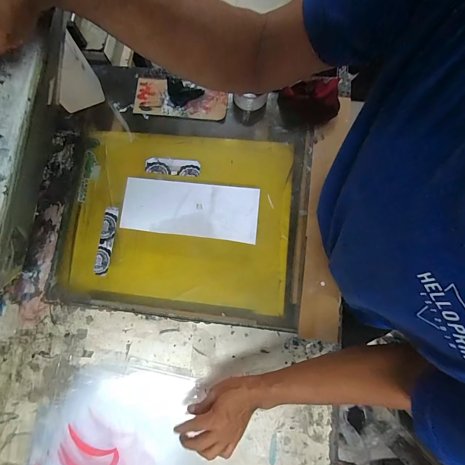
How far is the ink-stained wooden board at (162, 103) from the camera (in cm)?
62.8
